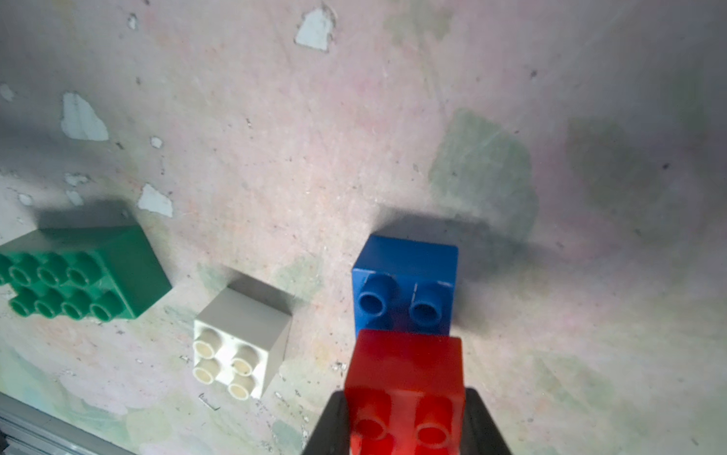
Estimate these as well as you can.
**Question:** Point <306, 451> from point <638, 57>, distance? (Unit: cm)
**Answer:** approx. 11.5cm

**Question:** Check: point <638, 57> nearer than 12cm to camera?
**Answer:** yes

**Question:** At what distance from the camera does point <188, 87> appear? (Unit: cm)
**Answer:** approx. 11.4cm

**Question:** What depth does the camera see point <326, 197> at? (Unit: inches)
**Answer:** approx. 4.6in

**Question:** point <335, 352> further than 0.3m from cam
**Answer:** no

